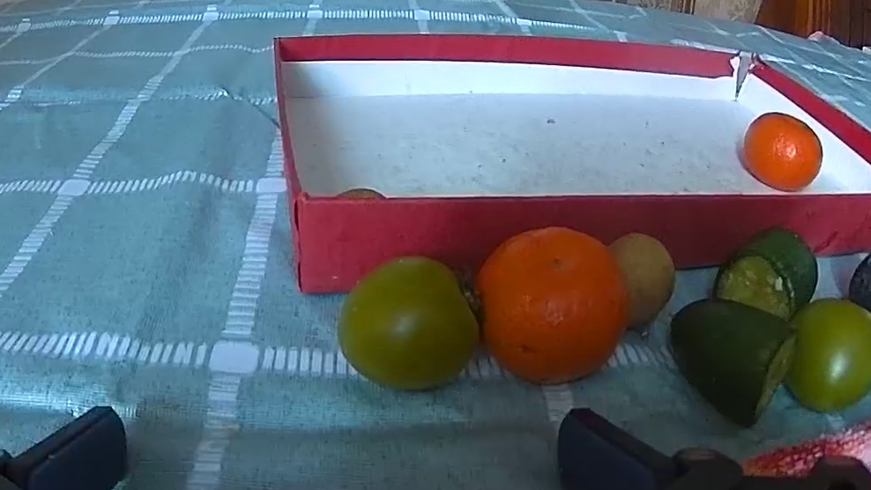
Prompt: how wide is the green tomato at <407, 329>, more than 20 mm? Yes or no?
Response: Yes.

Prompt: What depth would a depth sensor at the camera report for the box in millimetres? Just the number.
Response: 302

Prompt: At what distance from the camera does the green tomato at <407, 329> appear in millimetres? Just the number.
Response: 157

